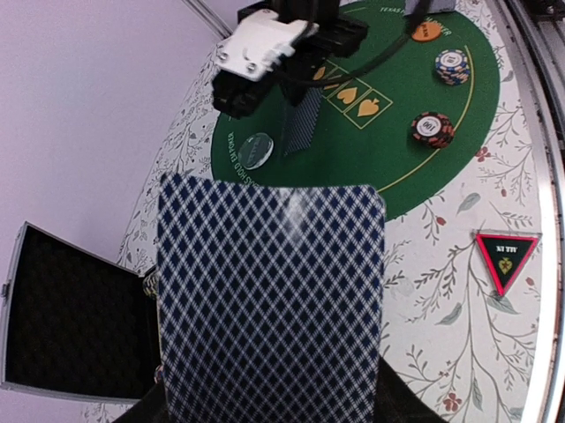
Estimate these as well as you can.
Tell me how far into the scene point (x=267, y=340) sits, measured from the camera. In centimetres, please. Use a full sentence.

The distance between the lens and point (x=267, y=340) is 6.5cm.

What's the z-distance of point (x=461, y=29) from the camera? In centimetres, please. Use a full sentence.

From the viewpoint of this photo, point (x=461, y=29) is 32.5cm away.

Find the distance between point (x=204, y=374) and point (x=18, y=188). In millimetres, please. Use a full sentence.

The Euclidean distance from point (x=204, y=374) to point (x=18, y=188) measures 592mm.

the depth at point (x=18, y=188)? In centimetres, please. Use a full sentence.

The z-distance from the camera to point (x=18, y=188) is 41.4cm.

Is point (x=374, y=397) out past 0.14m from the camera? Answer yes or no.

no

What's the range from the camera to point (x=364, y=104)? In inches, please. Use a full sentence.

In this image, the depth of point (x=364, y=104) is roughly 14.6in.

